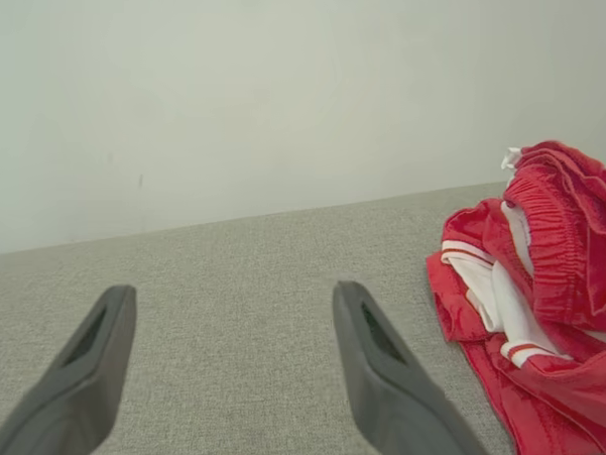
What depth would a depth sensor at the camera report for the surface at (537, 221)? 9.1 inches.
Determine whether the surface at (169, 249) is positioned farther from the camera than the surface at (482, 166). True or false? False.
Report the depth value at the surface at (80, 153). 24.3 inches.
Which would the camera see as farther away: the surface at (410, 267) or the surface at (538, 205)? The surface at (410, 267).
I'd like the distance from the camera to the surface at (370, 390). 3.3 inches.
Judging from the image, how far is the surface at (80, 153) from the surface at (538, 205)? 21.8 inches.
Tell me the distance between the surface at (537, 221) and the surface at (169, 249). 11.5 inches.
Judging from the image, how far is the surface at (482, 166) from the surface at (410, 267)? 14.2 inches.
